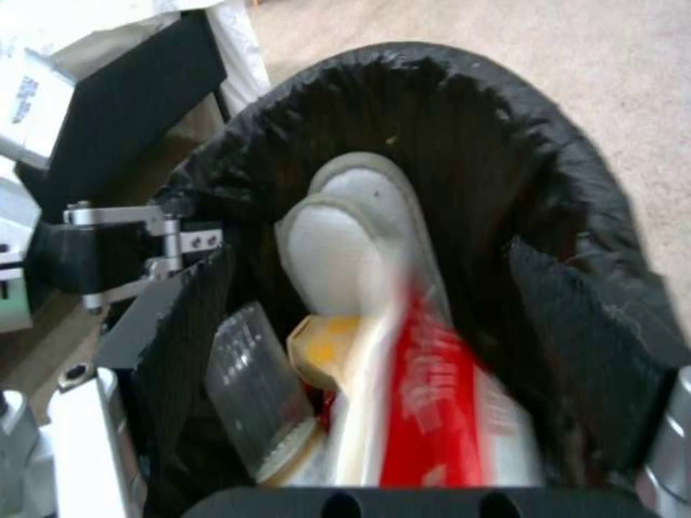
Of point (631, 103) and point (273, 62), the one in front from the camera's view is point (631, 103).
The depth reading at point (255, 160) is 24.6cm.
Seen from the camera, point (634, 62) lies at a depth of 82.3cm.
